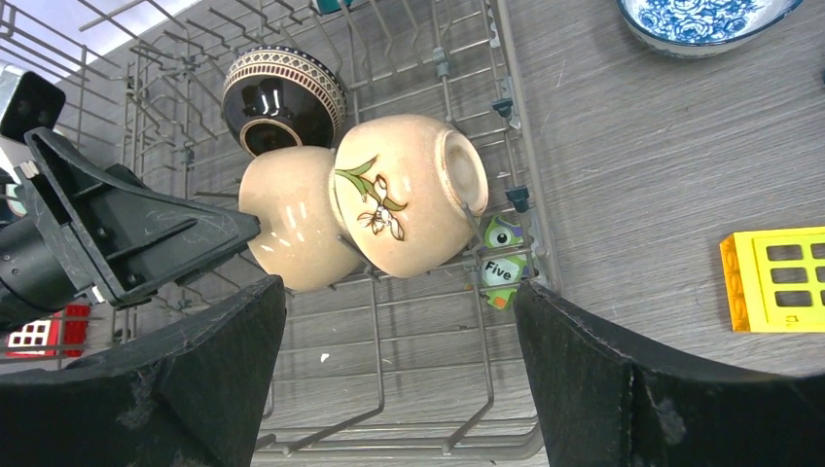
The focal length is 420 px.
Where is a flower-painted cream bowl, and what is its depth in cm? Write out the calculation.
Location: (411, 175)
Opposite edges: (387, 117), (437, 265)
Apparent span = sqrt((437 - 387)**2 + (265 - 117)**2) = 156 px
Actual span ~ 10.1 cm
Depth = focal length * actual span / apparent span = 420 * 10.1 / 156 = 27.2 cm
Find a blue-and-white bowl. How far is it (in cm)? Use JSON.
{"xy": [686, 28], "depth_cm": 33.0}
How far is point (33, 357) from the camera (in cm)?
51.1
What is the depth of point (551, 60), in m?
0.38
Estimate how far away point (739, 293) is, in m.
0.27
